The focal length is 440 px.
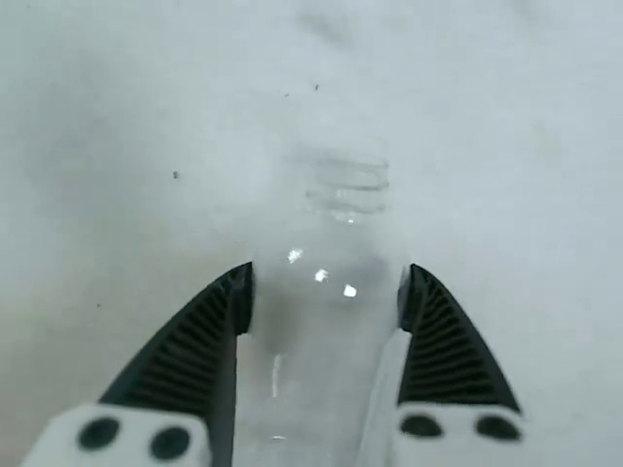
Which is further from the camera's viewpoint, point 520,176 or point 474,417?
point 520,176

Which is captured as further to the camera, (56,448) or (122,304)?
(122,304)

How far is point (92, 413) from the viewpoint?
0.07 m

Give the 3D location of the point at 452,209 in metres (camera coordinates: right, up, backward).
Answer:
(0.045, 0.008, -0.153)

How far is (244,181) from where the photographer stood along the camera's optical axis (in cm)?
15.1

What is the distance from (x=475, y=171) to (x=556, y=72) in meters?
0.04

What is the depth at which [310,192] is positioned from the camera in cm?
15.2

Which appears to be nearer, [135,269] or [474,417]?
[474,417]

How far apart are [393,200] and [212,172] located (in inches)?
2.48

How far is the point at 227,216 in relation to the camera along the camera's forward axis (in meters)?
0.15

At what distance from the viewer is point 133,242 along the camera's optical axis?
0.523ft

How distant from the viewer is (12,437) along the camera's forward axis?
0.19m

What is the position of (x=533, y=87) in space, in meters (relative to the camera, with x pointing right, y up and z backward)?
(0.068, 0.047, -0.142)

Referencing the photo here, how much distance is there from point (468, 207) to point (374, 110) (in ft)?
0.15

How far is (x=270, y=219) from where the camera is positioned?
154 millimetres

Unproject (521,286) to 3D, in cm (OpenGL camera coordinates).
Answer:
(7.2, -1.9, -15.9)

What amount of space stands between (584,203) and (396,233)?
0.211 feet

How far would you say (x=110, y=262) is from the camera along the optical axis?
0.16 meters

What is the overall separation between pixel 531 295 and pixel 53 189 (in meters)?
0.17

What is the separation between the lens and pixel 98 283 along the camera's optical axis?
0.17m

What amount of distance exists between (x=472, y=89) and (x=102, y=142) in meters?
0.12
